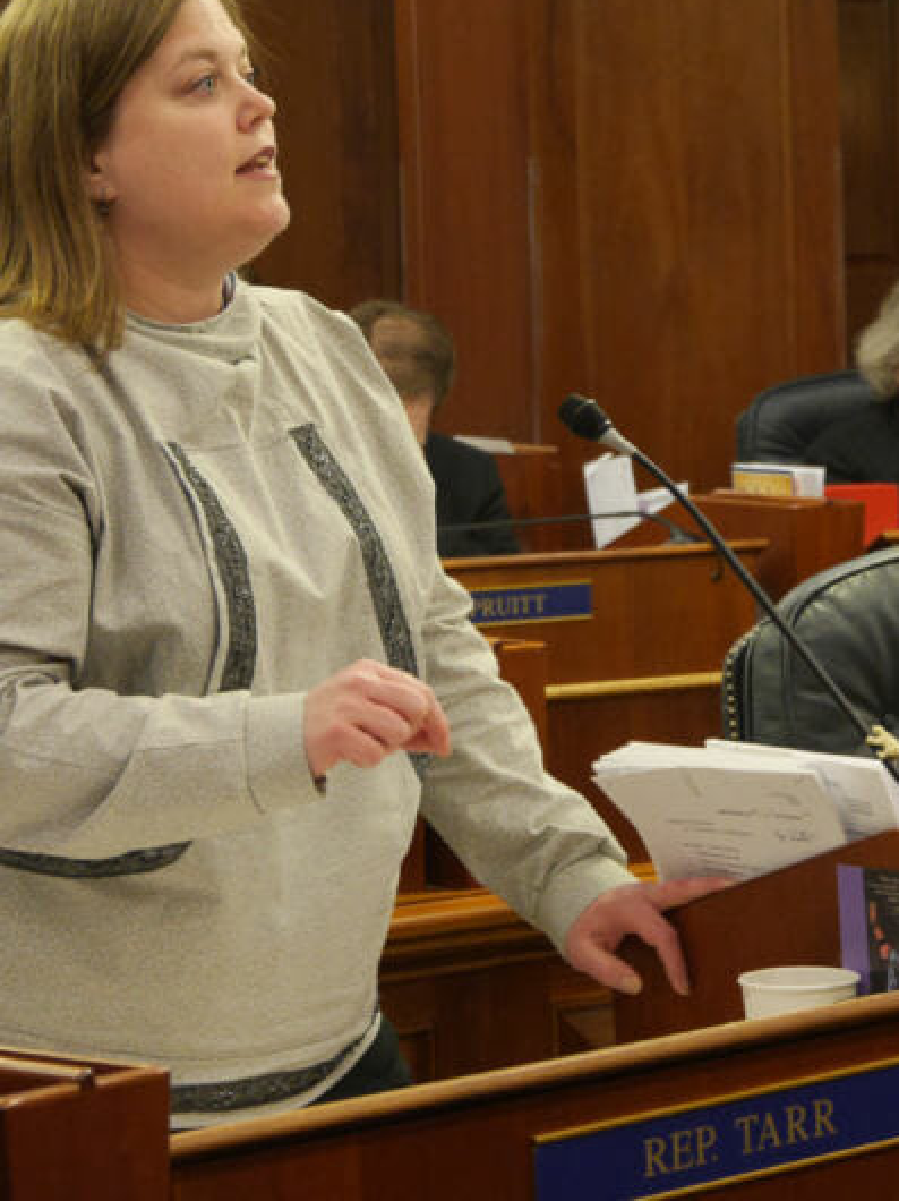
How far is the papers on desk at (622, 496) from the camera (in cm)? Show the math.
Edges: (592, 536), (690, 536)
Physical size ≈ 17.3 cm
Size in pixels = 690 − 592 = 98 px
Focal length ≈ 5140 px
Depth = focal length × physical size ÷ size in pixels = 5140 × 17.3 ÷ 98 = 907.4 cm
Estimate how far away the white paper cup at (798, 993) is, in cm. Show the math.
Edges: (741, 997), (860, 978)
Physical size ≈ 8.3 cm
Size in pixels = √((860 − 741)² + (997 − 978)²) = 121 px
Depth = focal length × physical size ÷ size in pixels = 5140 × 8.3 ÷ 121 = 352.6 cm
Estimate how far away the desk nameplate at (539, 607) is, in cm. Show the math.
Edges: (472, 610), (593, 598)
Physical size ≈ 21.0 cm
Size in pixels = √((593 − 472)² + (610 − 598)²) = 122 px
Depth = focal length × physical size ÷ size in pixels = 5140 × 21.0 ÷ 122 = 884.8 cm
